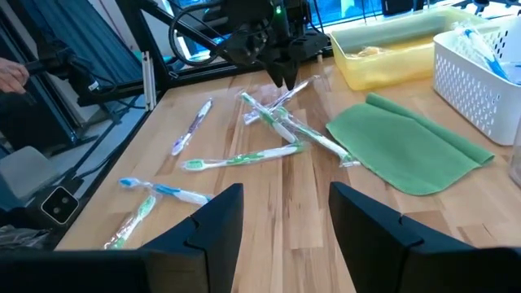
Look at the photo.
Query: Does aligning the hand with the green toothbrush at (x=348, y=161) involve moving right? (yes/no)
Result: yes
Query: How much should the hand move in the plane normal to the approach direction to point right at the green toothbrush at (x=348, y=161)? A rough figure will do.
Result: 100 mm right, 90 mm down
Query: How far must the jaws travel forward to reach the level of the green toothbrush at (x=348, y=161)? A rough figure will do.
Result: 232 mm
